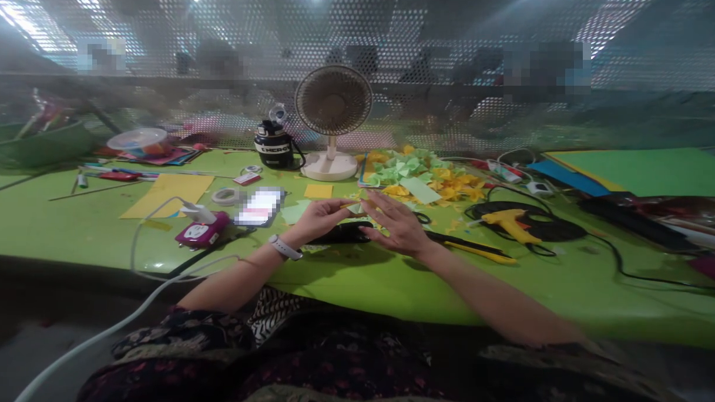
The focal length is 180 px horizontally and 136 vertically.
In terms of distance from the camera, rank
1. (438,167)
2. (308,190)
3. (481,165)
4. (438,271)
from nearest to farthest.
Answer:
(438,271) → (308,190) → (438,167) → (481,165)

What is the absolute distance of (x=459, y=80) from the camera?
72.17 inches

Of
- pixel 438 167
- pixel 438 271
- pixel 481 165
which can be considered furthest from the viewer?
pixel 481 165

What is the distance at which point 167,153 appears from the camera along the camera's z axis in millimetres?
557

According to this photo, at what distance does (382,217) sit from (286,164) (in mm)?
405

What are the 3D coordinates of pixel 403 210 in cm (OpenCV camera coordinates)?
(7.0, 2.1, 31.1)

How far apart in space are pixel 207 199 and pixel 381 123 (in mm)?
999

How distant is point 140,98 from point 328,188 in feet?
4.678

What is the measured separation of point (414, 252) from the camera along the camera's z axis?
0.994ft

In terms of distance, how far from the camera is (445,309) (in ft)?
0.970

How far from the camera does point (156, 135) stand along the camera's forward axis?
0.512 metres

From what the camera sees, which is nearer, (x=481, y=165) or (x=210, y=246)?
(x=210, y=246)

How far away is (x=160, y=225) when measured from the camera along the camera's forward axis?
0.694 ft

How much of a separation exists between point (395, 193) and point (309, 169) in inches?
10.60

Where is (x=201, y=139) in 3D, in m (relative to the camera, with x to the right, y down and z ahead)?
(-0.627, -0.331, 0.650)

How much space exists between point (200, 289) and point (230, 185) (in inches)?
14.89

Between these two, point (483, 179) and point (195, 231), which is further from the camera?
point (483, 179)

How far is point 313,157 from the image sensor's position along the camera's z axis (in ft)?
1.985

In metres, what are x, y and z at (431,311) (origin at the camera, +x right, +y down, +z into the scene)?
(0.108, 0.219, 0.289)

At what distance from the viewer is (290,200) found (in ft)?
1.536

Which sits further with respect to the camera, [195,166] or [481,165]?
[481,165]

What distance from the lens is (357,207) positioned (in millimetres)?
305

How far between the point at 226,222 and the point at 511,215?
643mm
